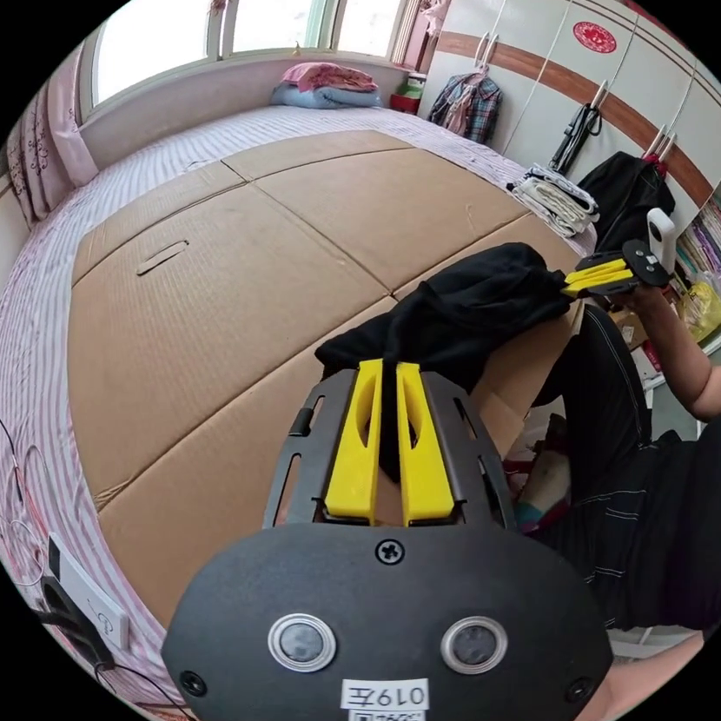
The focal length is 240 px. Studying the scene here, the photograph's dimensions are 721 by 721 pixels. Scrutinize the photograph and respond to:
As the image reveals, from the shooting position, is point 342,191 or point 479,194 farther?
point 479,194

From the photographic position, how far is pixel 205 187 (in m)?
0.563

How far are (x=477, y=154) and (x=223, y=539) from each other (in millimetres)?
1937

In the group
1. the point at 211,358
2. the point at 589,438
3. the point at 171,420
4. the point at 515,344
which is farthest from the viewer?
the point at 589,438

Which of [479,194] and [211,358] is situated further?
[479,194]

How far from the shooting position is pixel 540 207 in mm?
751

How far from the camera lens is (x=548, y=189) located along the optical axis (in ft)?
2.274

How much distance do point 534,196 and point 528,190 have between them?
4.1 centimetres

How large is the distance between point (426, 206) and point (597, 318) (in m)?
0.594

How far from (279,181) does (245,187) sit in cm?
10.2

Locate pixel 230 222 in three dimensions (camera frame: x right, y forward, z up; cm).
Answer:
(-31.1, 47.8, 32.0)

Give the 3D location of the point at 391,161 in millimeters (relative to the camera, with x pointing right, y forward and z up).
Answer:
(99, 735, 752)

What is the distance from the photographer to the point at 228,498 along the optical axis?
0.791 ft

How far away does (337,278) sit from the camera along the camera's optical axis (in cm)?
41.5

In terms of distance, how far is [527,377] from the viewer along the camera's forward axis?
1.206ft

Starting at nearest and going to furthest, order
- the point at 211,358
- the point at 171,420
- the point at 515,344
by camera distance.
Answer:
1. the point at 171,420
2. the point at 211,358
3. the point at 515,344

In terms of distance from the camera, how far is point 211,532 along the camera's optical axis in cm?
21.7

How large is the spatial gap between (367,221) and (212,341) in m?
0.413

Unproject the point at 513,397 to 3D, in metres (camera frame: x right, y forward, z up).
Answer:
(0.250, 0.347, -0.061)

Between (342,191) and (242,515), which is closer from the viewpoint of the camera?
(242,515)

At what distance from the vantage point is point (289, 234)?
0.466 meters

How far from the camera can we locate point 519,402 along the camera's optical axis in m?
0.344

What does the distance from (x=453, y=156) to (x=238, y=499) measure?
1542mm
